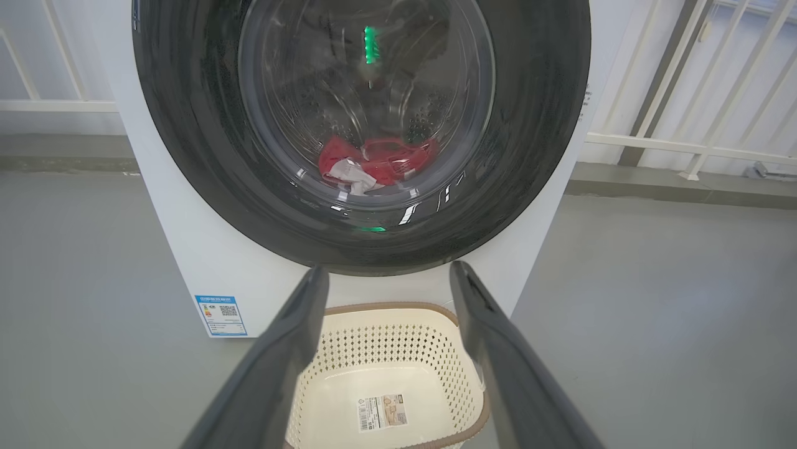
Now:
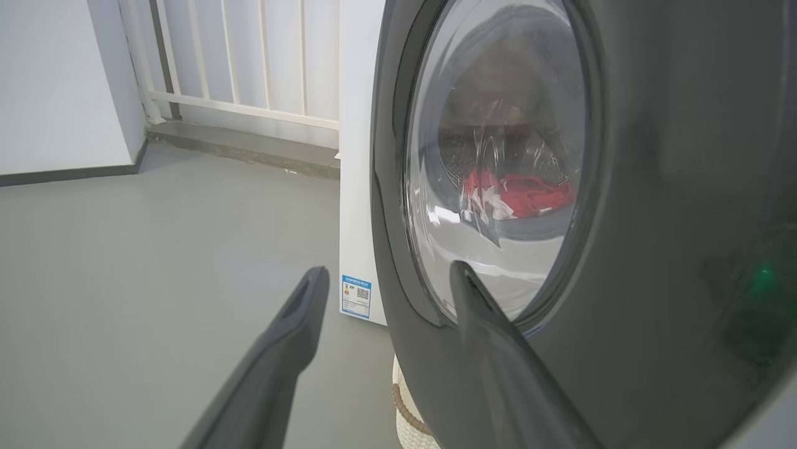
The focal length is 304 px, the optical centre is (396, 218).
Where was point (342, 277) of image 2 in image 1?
[196, 297]
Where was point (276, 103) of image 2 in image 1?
[95, 91]
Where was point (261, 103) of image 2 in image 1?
[71, 94]
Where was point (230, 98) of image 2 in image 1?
[25, 94]
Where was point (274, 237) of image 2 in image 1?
[118, 262]
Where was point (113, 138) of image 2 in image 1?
out of view
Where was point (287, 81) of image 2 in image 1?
[98, 61]
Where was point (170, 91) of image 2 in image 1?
out of view
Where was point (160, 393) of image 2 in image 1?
out of view
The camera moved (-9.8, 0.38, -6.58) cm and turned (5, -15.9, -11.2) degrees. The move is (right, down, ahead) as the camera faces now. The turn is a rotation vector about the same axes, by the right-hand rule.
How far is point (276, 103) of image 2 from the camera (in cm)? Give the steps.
Match in image 1: (95, 91)
Lens distortion: too large to triangulate
Depth ~ 121.6 cm
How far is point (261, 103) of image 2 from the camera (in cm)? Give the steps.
Match in image 1: (71, 94)
Lens distortion: too large to triangulate
Depth ~ 123.5 cm
